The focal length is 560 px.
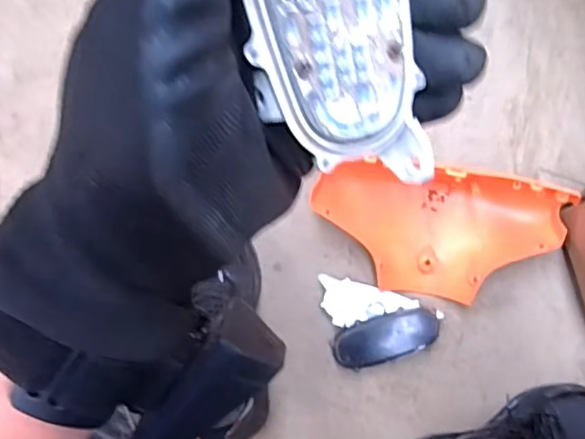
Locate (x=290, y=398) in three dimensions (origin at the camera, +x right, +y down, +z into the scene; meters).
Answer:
(-0.002, 0.221, 0.688)

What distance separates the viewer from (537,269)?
68.5 cm

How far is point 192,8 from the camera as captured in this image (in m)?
0.15

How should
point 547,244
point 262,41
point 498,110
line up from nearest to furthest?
1. point 262,41
2. point 547,244
3. point 498,110

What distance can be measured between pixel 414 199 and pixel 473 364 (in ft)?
0.73

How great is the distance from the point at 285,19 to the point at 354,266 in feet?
1.79

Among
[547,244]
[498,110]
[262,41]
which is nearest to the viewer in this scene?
[262,41]

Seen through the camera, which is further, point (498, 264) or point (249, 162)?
point (498, 264)

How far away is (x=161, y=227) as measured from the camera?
168 mm

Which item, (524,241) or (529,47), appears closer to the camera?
(524,241)

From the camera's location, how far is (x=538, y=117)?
28.05 inches

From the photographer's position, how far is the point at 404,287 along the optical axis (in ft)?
2.19

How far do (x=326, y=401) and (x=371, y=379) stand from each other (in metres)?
0.06

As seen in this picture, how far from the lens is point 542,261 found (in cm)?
68.5

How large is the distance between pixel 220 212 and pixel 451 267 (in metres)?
0.54

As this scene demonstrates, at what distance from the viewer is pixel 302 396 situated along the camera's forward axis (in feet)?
2.25

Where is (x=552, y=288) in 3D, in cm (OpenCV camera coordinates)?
(32.5, 8.6, 67.3)

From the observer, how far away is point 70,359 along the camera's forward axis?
0.589 feet

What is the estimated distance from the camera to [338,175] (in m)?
0.68

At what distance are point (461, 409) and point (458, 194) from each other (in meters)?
0.27

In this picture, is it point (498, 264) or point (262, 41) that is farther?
point (498, 264)

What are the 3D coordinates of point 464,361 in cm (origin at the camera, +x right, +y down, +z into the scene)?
(21.8, 18.0, 68.6)
